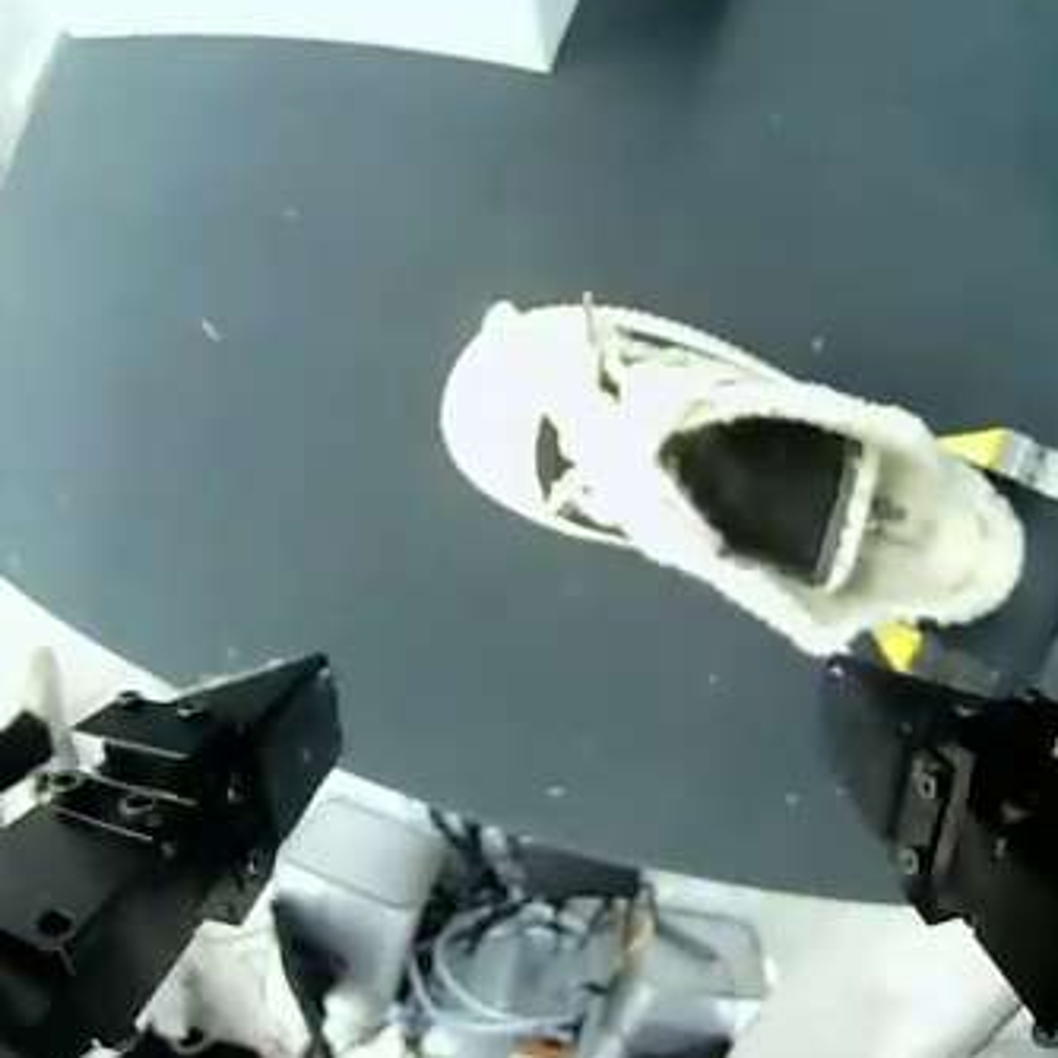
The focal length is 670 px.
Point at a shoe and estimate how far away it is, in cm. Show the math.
Pixel: (616, 426)
Opposite edges: (687, 574), (782, 373)
Size in the image = sqrt((782 - 687)^2 + (574 - 373)^2) = 222 px
Actual size: about 7.5 cm
Depth = focal length * actual size / size in the image = 670 * 7.5 / 222 = 22.6 cm
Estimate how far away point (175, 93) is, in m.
0.322
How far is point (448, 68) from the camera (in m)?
0.313
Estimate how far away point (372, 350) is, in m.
0.316
